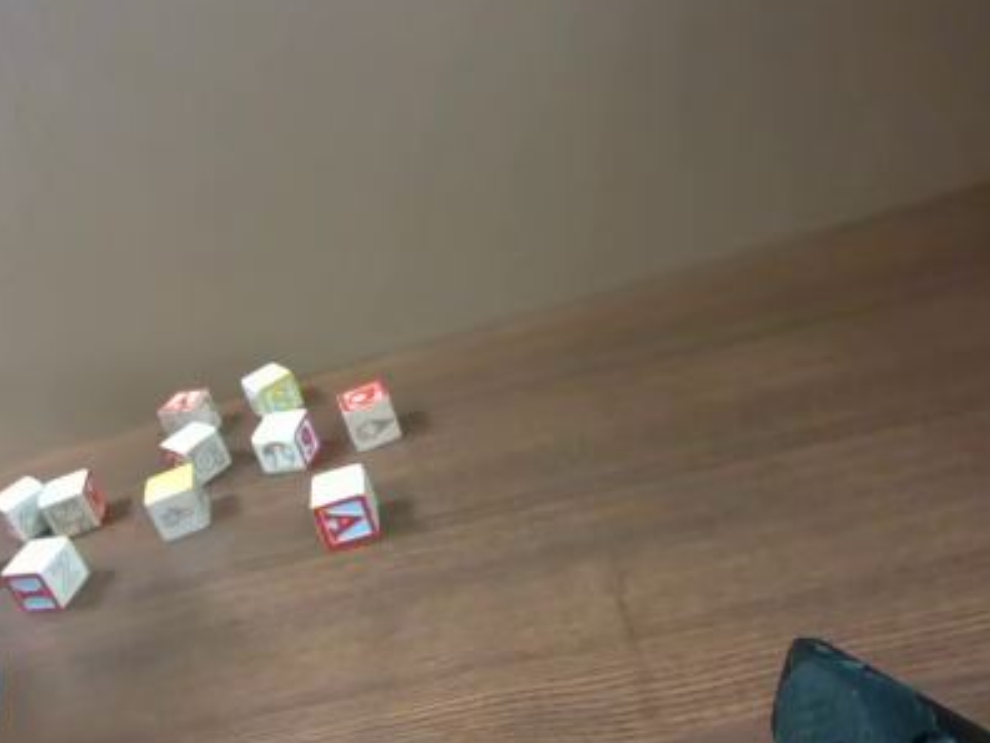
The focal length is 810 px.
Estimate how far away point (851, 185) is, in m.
0.587
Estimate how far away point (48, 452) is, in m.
0.669
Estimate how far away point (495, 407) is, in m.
0.515
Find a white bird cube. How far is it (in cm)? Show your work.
Location: (48, 572)
Edges: (17, 603), (73, 546)
Apparent size = sqrt((73 - 17)^2 + (603 - 546)^2) = 80 px
True size: about 4.3 cm
Depth = focal length * true size / apparent size = 810 * 4.3 / 80 = 43.5 cm
